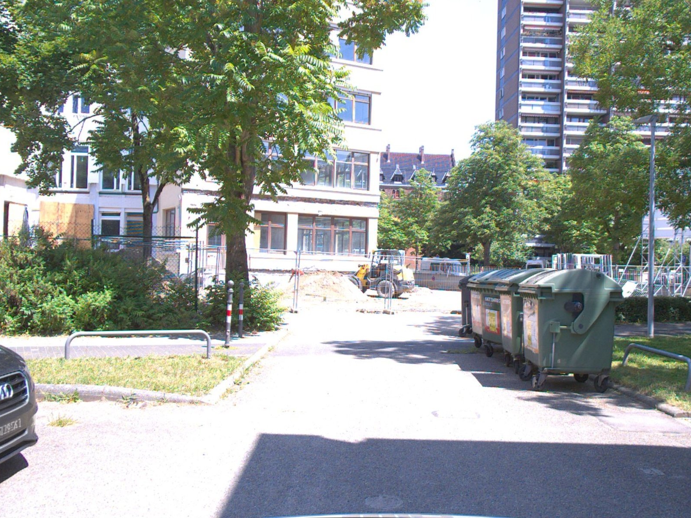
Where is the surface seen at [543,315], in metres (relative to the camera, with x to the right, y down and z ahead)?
(2.41, 0.65, 8.46)

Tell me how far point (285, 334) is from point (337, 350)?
2616mm

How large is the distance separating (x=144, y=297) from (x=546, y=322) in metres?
8.49

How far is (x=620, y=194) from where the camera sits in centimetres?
1860

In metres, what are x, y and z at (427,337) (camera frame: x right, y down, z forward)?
(1.85, 1.69, 15.77)

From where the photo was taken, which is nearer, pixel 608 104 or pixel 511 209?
pixel 608 104

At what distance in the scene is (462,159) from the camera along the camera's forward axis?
55198 mm

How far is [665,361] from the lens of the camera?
1043cm

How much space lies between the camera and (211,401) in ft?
23.5

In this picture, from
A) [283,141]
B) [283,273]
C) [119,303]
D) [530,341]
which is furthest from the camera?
[283,273]

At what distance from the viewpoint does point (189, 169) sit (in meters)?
16.2

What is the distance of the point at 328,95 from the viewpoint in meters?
14.5

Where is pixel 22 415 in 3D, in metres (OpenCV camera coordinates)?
(-2.10, 0.97, 4.59)

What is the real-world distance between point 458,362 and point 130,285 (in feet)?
22.0

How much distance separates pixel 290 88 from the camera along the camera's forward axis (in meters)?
12.4

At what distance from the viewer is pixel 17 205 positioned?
148 feet

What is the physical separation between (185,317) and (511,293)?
272 inches

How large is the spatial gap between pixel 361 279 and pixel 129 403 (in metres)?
30.6

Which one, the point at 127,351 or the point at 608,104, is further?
the point at 608,104

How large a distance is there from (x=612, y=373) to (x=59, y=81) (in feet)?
39.0

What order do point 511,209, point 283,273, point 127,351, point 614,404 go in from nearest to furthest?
point 614,404 < point 127,351 < point 283,273 < point 511,209

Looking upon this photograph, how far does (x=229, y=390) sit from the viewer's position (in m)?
7.77

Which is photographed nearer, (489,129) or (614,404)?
(614,404)
